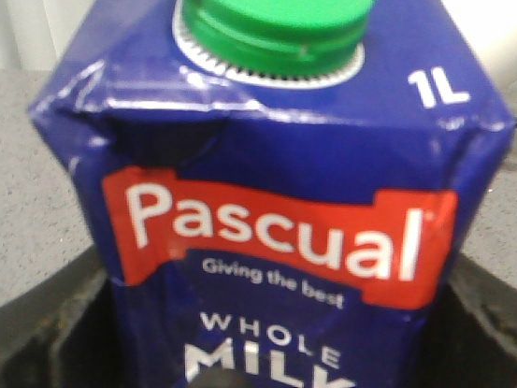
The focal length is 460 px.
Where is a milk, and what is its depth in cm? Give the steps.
Pixel: (276, 173)
Edges: (61, 163), (500, 163)
Size in pixels = 500 - 61 = 439 px
Real size ≈ 5.7 cm
Distance = focal length * real size / size in pixels = 460 * 5.7 / 439 = 6.0 cm
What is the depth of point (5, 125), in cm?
44.6
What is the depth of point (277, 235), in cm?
6.6
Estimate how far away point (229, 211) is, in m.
0.065
